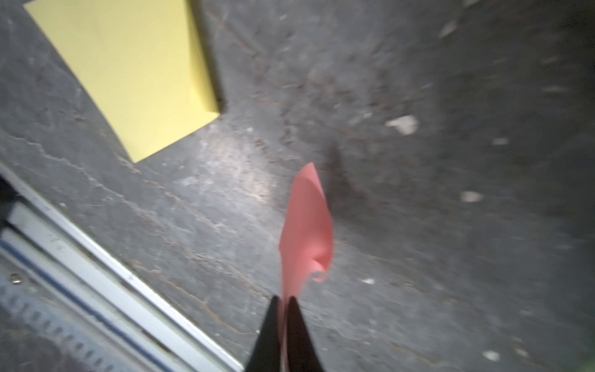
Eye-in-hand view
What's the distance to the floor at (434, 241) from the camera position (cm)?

12.5 centimeters.

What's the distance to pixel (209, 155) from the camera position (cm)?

11.8 centimeters.

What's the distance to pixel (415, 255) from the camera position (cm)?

12.9 centimeters.

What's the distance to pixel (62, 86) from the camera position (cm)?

11.1 centimeters.

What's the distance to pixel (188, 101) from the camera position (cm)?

10.7 centimeters.

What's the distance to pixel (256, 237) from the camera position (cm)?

13.3 centimeters.

